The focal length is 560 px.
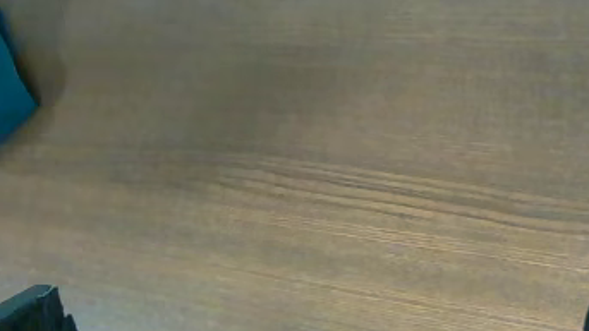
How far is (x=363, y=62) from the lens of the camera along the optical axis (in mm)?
538

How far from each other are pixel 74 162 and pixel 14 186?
0.072 meters

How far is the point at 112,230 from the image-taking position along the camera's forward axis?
1.795ft

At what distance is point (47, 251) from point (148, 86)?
0.192m

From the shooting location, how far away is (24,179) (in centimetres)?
60.6

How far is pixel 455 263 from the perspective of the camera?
17.31 inches

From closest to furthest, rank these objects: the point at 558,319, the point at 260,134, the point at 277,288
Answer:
1. the point at 558,319
2. the point at 277,288
3. the point at 260,134

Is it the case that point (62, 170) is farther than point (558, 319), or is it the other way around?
point (62, 170)

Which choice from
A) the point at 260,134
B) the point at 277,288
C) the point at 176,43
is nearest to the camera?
the point at 277,288

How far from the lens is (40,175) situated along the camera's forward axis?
60.2 centimetres

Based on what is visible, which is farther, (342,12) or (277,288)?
(342,12)

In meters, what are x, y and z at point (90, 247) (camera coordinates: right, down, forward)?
(-0.193, 0.077, 0.548)

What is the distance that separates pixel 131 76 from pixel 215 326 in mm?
295

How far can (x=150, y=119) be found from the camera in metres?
0.589

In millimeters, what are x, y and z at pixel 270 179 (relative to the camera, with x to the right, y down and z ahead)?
(-21, 12, 519)

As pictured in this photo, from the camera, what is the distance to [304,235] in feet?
1.596

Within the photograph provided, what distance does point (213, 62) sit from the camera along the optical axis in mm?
594

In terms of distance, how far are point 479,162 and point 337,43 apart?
0.189 meters

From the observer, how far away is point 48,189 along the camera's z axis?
59.0 centimetres

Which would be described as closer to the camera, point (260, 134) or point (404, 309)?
point (404, 309)

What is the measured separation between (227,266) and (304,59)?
0.216 m

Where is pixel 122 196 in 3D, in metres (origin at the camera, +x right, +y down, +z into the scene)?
(-0.167, 0.029, 0.560)

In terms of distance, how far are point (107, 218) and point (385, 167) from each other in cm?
27.2
